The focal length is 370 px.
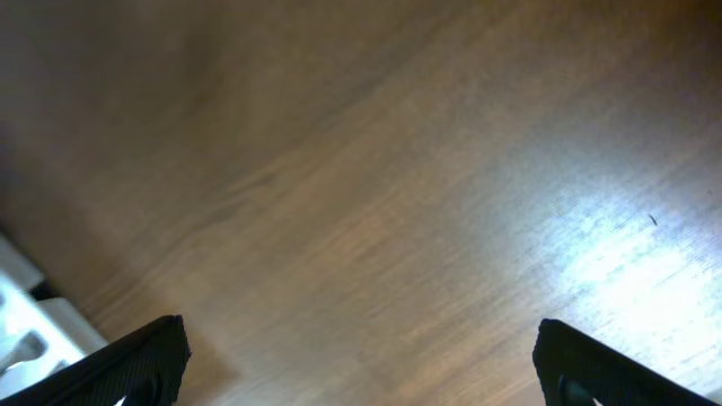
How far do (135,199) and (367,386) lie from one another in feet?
0.904

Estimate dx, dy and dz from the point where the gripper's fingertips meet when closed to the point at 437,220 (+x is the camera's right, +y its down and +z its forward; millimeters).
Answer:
(67, -19, 212)

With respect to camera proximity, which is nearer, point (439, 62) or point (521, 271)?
point (439, 62)

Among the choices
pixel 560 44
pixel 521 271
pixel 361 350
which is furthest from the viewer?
pixel 361 350

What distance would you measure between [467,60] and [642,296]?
0.242 m

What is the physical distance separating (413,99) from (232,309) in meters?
0.249

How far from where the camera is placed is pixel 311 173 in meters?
0.310

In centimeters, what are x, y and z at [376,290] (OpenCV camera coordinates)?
(1.6, 7.9, 32.4)

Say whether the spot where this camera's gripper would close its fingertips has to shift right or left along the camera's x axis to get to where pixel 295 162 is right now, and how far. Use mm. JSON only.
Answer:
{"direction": "left", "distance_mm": 53}

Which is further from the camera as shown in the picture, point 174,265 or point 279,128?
point 174,265

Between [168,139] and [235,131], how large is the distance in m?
0.062

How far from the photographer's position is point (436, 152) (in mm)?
296

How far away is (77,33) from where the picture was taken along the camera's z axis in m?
0.309

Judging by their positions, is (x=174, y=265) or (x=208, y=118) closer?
(x=208, y=118)

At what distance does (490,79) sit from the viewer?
11.09 inches

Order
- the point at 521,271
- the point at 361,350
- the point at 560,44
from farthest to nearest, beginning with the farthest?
the point at 361,350, the point at 521,271, the point at 560,44

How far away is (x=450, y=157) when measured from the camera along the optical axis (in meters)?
0.296

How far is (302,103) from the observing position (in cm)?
30.0

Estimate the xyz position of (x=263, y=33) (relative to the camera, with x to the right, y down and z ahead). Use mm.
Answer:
(-76, -135, 293)

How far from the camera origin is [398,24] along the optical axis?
28.1 centimetres

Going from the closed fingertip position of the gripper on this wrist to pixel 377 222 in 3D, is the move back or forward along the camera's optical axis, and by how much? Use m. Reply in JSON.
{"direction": "forward", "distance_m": 0.218}

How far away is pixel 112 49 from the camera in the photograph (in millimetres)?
309

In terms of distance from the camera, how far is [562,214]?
29.5 cm

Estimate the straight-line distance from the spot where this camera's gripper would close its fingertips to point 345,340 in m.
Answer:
0.259

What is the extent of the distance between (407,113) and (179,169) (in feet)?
0.669

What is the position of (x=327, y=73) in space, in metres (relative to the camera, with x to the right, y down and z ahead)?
(-0.024, -0.103, 0.294)

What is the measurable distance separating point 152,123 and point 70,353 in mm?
213
